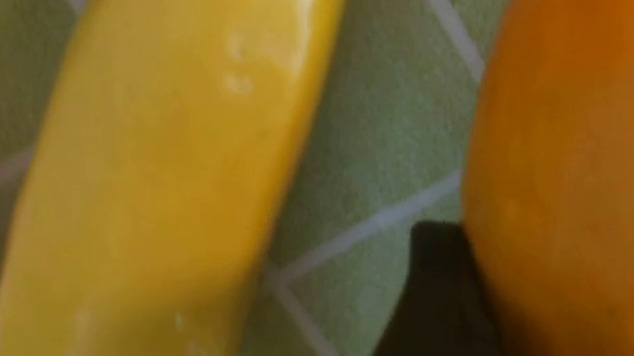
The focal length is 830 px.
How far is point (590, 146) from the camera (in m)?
0.08
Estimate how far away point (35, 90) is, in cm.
12.9
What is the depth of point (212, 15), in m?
0.10
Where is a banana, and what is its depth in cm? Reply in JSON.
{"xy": [187, 94], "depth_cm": 10.1}
